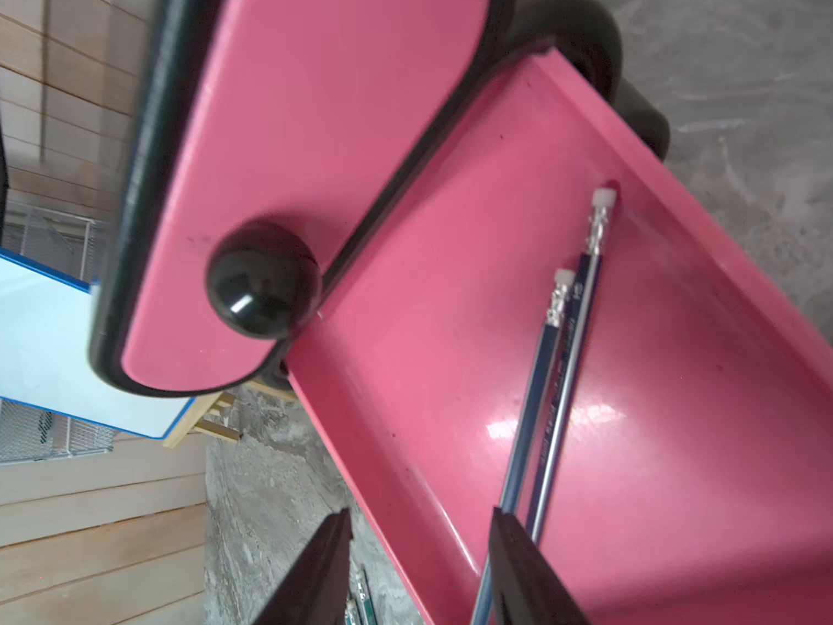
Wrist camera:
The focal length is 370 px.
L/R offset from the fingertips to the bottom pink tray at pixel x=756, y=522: Right by 10.8 cm.
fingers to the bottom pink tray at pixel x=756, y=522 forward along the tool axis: 1.8 cm.
